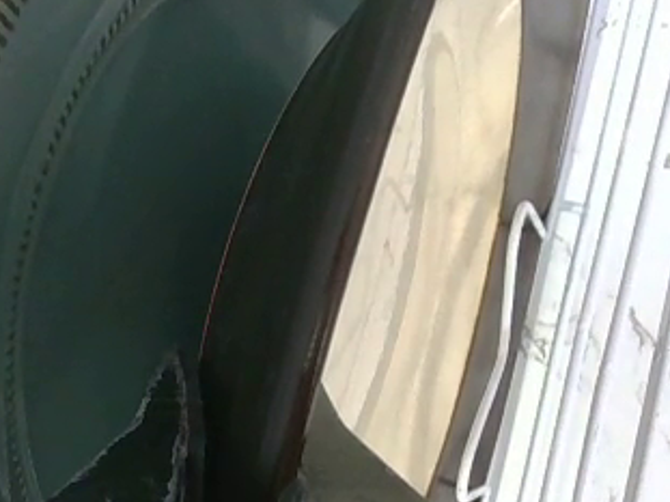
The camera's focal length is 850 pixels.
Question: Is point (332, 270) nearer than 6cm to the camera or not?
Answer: no

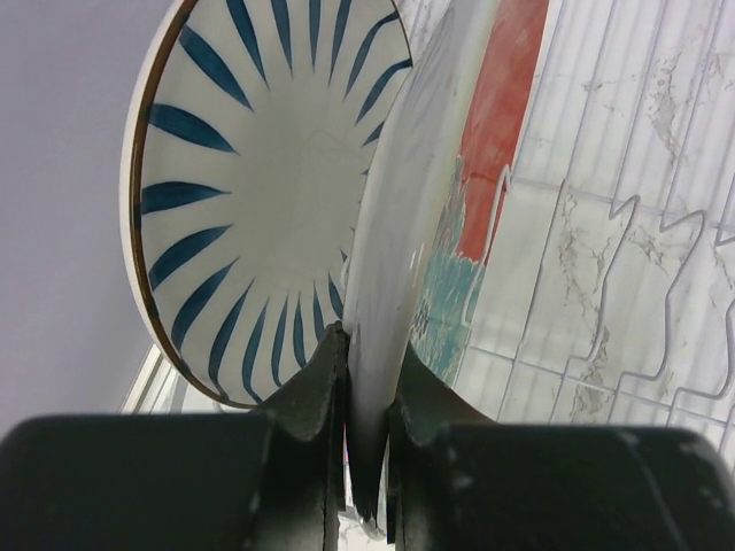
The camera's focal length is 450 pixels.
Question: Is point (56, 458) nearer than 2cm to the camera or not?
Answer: no

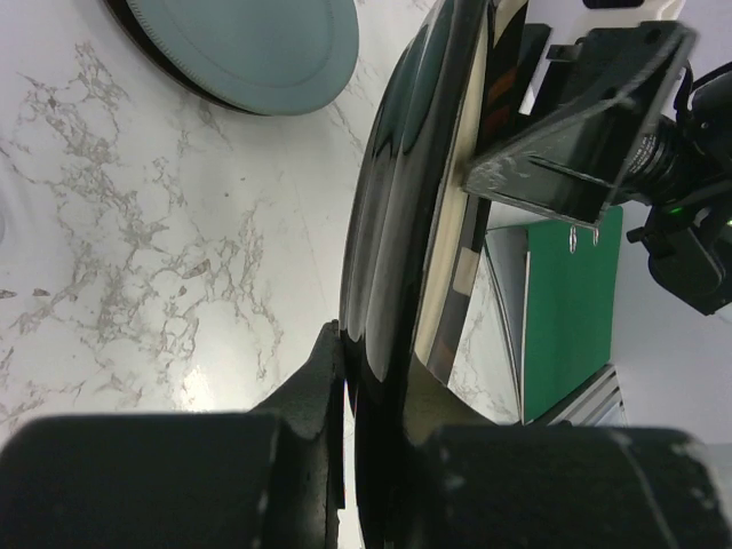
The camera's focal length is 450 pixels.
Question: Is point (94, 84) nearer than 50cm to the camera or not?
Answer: yes

